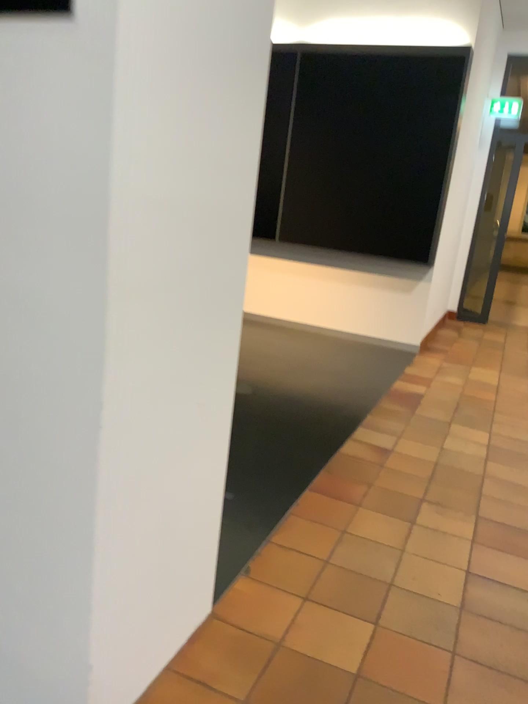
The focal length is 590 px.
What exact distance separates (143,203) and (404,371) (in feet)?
12.7

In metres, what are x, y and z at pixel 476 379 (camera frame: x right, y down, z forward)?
(1.72, 0.29, 4.74)

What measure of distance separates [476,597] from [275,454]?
125 cm

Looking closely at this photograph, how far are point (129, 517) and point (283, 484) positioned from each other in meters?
1.51

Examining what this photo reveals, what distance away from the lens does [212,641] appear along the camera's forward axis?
1.75 metres

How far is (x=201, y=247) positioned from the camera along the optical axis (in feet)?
4.59

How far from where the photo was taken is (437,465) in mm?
3139

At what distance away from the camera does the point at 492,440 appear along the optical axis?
357cm

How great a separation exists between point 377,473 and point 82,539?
2004 mm

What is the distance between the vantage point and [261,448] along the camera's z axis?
312 cm

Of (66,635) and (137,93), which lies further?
(66,635)

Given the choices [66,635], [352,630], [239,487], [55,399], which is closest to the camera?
[55,399]

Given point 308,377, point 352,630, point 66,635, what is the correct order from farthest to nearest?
1. point 308,377
2. point 352,630
3. point 66,635

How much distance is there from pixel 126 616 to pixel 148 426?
0.49 meters

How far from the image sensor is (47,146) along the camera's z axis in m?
1.05

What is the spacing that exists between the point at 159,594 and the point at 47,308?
0.85 m

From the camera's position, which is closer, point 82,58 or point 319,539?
point 82,58

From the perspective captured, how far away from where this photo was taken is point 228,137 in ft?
4.57

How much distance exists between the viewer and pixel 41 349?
45.4 inches

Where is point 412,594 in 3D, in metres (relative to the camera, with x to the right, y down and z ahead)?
(0.53, 0.88, 2.07)

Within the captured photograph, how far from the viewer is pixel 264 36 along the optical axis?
55.7 inches

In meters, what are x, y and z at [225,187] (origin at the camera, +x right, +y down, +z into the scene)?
(-0.09, -0.39, 1.44)

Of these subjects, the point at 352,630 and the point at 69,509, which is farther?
the point at 352,630
